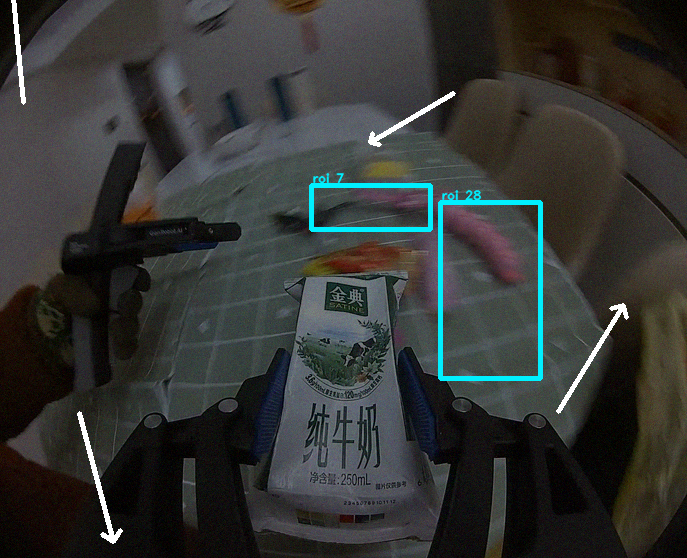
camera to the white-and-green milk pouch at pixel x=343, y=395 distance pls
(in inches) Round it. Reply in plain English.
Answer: In camera coordinates, the white-and-green milk pouch at pixel x=343, y=395 has a depth of 4 in.
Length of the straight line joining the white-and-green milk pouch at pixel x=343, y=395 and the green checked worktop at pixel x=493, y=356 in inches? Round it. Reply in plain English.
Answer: Between the white-and-green milk pouch at pixel x=343, y=395 and the green checked worktop at pixel x=493, y=356, the distance is 6 in.
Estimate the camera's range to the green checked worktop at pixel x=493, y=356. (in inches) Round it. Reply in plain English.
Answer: The depth of the green checked worktop at pixel x=493, y=356 is 7 in.
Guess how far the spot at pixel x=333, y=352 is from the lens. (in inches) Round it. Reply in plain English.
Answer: The camera sees the spot at pixel x=333, y=352 at a depth of 5 in.
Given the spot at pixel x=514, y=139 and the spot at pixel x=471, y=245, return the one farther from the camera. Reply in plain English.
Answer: As for the spot at pixel x=514, y=139 and the spot at pixel x=471, y=245, the farther away is the spot at pixel x=514, y=139.
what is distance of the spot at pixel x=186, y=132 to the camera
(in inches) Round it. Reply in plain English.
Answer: The spot at pixel x=186, y=132 appears at a camera distance of 113 in.
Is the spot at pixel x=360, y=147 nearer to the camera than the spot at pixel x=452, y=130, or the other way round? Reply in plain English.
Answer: Of the spot at pixel x=452, y=130 and the spot at pixel x=360, y=147, the camera is closer to the spot at pixel x=360, y=147.
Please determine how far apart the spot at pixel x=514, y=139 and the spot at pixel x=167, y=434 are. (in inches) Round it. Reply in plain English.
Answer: The segment joining the spot at pixel x=514, y=139 and the spot at pixel x=167, y=434 has a length of 50 in.
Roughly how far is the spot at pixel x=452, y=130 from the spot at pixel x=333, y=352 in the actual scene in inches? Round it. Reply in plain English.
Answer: A straight line from the spot at pixel x=452, y=130 to the spot at pixel x=333, y=352 would be 56 in long.
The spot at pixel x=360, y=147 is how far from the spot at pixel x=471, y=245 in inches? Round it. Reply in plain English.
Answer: A straight line from the spot at pixel x=471, y=245 to the spot at pixel x=360, y=147 would be 15 in long.
